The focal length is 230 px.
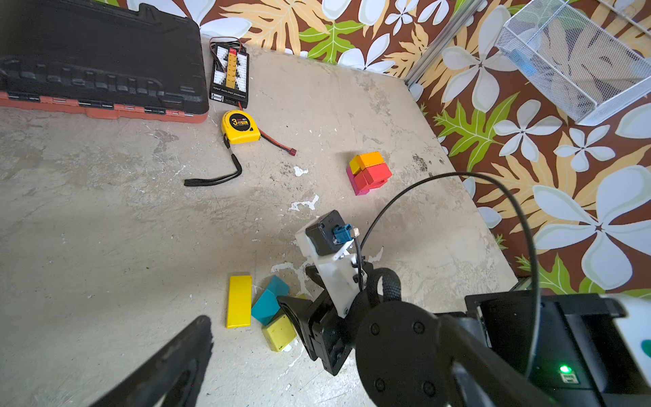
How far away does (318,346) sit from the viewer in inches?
8.75

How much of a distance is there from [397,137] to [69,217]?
66.9 cm

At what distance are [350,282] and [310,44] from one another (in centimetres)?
63.0

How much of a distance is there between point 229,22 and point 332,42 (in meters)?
0.278

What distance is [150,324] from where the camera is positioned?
0.849 ft

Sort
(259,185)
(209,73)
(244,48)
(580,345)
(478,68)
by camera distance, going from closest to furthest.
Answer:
(580,345) < (259,185) < (209,73) < (244,48) < (478,68)

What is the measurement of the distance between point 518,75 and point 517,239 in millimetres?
432

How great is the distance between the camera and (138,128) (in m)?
0.344

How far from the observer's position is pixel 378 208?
0.499 meters

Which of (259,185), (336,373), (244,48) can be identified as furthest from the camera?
(244,48)

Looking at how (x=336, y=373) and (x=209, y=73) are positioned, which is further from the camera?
(x=209, y=73)

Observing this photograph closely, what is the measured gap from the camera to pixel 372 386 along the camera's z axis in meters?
0.137

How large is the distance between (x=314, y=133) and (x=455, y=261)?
43.0 cm

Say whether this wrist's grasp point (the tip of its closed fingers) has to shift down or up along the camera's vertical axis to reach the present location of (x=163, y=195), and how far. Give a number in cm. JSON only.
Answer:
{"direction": "up", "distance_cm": 5.8}

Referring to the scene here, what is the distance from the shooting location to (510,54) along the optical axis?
556mm

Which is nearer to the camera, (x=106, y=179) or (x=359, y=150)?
(x=106, y=179)

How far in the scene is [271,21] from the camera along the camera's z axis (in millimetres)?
546

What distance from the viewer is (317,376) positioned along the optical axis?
311 millimetres

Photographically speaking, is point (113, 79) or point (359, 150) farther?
point (359, 150)

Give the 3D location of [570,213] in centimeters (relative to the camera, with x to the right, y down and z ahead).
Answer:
(61.6, 3.0, 57.1)

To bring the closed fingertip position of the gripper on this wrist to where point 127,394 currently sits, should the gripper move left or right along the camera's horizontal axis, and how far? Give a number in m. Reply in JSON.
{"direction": "left", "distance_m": 0.049}

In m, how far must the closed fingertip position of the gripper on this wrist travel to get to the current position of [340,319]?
0.148

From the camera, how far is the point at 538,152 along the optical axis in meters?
0.609

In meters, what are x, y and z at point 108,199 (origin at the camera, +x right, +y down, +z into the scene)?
(-0.274, -0.001, 0.290)

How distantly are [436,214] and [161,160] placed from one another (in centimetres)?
58.8

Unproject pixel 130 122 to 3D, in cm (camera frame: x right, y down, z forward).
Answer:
(-29.0, -10.9, 34.2)

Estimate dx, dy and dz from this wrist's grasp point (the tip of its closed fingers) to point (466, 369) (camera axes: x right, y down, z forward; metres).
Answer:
(0.049, 0.002, -0.017)
